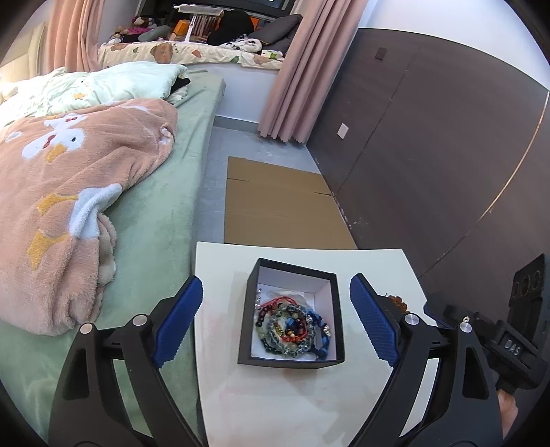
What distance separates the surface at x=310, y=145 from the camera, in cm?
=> 170.9 centimeters
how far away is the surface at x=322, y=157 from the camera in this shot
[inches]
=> 59.5 inches
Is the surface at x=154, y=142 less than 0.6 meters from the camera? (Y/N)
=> Y
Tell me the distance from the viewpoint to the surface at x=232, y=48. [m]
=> 1.203 meters
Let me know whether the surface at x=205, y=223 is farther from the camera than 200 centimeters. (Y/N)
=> N
